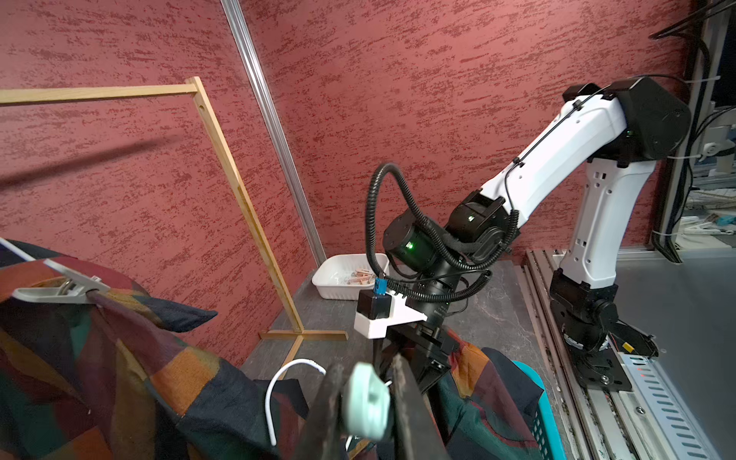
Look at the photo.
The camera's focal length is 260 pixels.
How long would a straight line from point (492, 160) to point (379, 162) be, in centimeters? About 32.5 cm
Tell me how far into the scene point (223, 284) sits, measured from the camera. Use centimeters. About 65.7 cm
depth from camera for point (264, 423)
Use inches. About 9.0 in
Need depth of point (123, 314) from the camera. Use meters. About 0.182 m
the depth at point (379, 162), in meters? About 0.818 m
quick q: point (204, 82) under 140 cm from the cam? Yes
